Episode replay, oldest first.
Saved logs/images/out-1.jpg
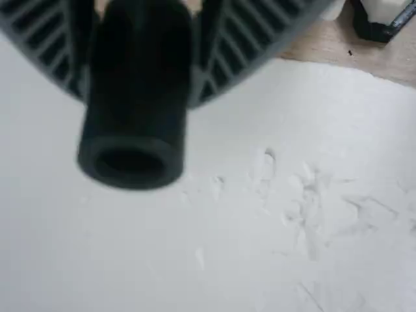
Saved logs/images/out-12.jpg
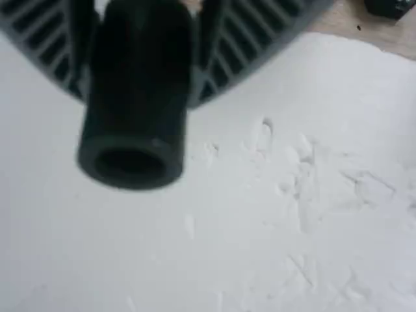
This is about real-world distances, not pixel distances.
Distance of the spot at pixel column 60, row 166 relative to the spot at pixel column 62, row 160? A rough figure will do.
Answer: 5 mm
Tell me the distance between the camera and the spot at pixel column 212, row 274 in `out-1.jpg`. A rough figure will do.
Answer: 242 mm
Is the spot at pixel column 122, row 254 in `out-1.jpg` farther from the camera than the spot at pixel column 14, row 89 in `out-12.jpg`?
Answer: yep
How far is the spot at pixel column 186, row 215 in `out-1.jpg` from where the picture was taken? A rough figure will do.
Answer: 235 mm
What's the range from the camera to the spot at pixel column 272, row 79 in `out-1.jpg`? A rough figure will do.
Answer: 210 mm
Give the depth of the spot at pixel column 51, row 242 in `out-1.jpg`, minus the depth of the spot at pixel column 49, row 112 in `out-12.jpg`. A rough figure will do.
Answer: 31 mm
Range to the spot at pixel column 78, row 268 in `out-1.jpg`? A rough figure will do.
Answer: 243 mm
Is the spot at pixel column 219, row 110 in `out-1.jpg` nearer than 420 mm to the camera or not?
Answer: yep
